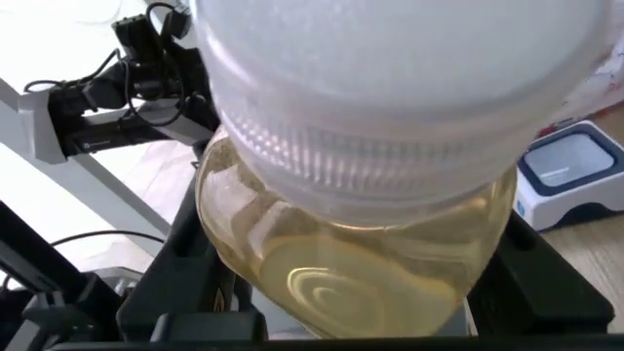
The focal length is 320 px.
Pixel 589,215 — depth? About 350 mm
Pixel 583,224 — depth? About 368 mm
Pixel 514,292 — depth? About 70 mm
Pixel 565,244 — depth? About 362 mm
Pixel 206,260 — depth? About 77 mm
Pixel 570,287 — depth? About 69 mm
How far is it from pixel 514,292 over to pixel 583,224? About 402 mm
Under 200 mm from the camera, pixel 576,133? No
